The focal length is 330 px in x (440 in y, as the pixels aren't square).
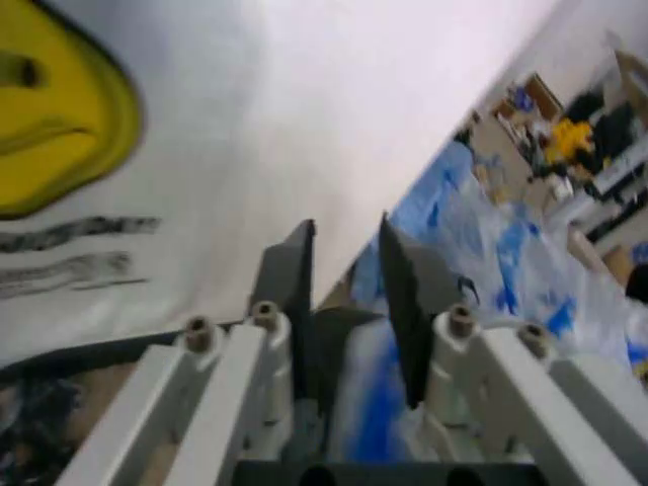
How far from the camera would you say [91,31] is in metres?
0.185

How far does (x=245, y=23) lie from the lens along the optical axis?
0.766 ft

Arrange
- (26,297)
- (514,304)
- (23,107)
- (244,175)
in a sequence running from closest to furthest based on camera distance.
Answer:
(23,107)
(26,297)
(244,175)
(514,304)

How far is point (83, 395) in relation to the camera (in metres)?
0.456

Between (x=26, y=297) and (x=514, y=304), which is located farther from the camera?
(x=514, y=304)

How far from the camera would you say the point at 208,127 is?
0.265 metres

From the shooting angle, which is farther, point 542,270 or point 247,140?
point 542,270

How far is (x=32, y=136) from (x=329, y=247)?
0.406m

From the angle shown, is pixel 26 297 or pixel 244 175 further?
pixel 244 175

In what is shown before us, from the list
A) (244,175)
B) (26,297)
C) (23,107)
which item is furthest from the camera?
(244,175)

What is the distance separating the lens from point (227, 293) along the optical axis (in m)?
0.498

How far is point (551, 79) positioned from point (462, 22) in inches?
144.75

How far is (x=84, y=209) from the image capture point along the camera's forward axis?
0.247m

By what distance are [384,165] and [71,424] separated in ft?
1.637

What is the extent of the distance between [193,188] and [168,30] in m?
0.109

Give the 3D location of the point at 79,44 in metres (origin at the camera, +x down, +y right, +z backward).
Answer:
(-0.086, -0.137, -0.186)

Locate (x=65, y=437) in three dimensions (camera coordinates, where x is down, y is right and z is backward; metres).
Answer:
(0.189, -0.335, -0.427)

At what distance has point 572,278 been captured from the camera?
748 mm

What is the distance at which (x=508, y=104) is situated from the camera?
3036mm

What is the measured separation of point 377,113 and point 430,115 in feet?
0.315

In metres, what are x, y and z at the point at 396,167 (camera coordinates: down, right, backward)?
(-0.086, 0.111, -0.481)

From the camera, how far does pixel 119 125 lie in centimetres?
22.6

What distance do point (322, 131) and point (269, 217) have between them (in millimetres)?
111
